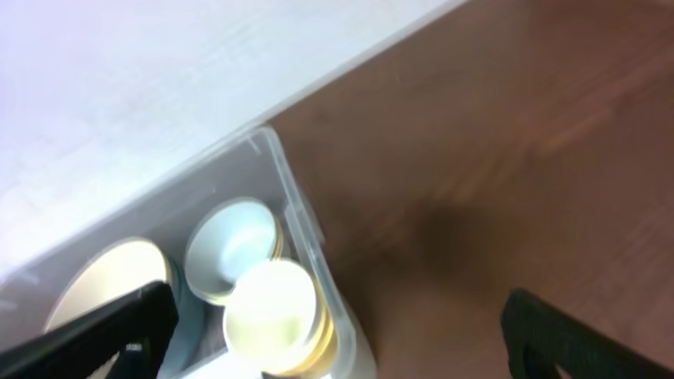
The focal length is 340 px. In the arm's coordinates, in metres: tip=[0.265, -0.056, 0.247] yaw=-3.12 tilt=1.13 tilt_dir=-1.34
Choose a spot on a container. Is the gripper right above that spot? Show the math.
Container: at (239, 170)
Where the gripper would land: below the picture
Offset right in the picture ≈ -0.190 m
Offset up in the picture ≈ 0.233 m
Picture right, in the arm's axes = (cos(yaw), sin(yaw)) = (cos(-3.12), sin(-3.12)) = (-1.000, -0.022)
Picture up, in the arm's axes = (-sin(yaw), cos(yaw)) = (0.022, -1.000)
Move = offset right × picture right + offset up × picture up = -0.190 × (-1.000, -0.022) + 0.233 × (0.022, -1.000) = (0.195, -0.229) m
Goal = tip + move = (0.265, -0.056) + (0.195, -0.229) = (0.460, -0.285) m
Distance to move = √(0.195² + (-0.229)²) = 0.301 m
Lined up (within 0.02 m)? 0.301 ≥ 0.02, so no
